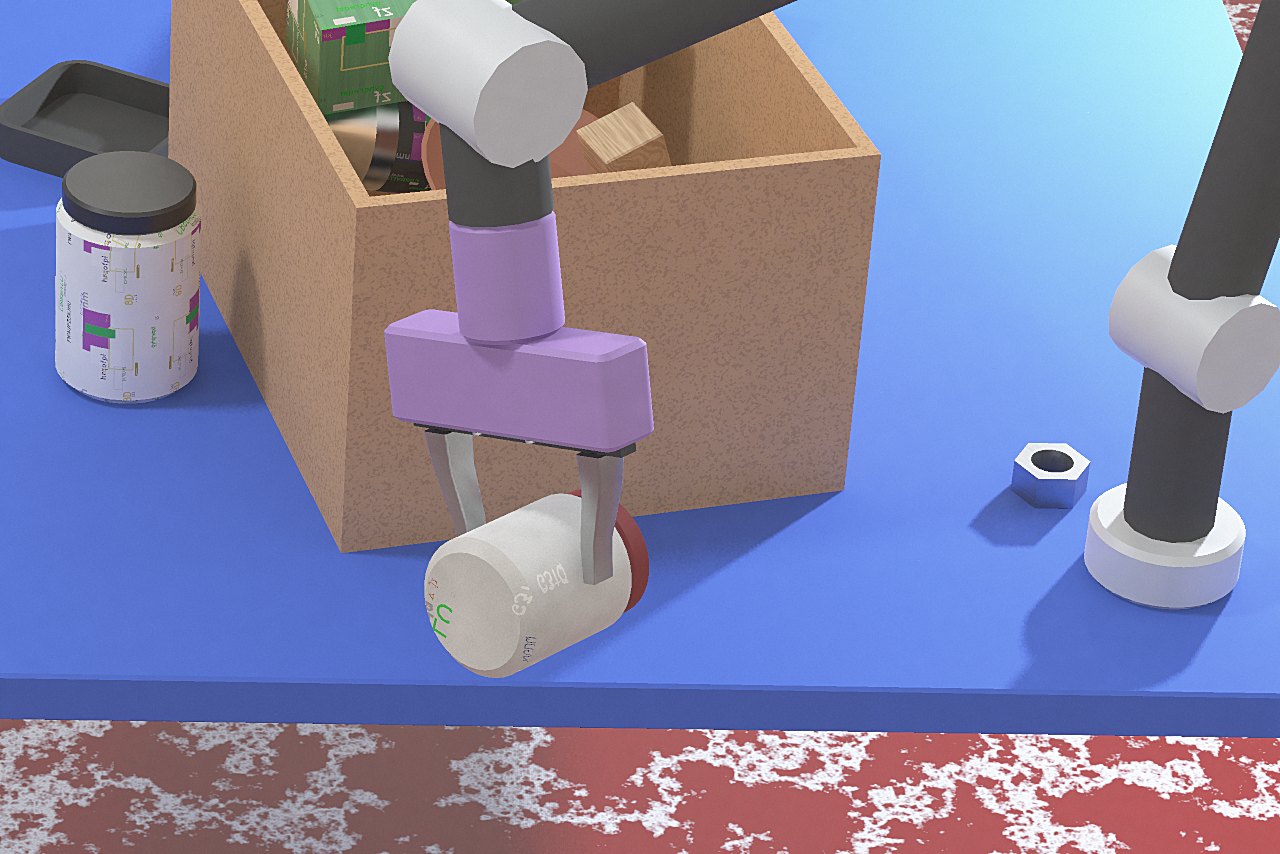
The z-distance from the camera to the jar at (127, 277) is 2.7 meters.
The distance separating the block at (623, 142) and the jar at (127, 277) is roughly 0.3 meters.
In the depth comparison of the tray at (83, 116) and the spot at pixel (494, 547), the closer one is the spot at pixel (494, 547).
The camera is separated from the block at (623, 142) by 2.8 meters.
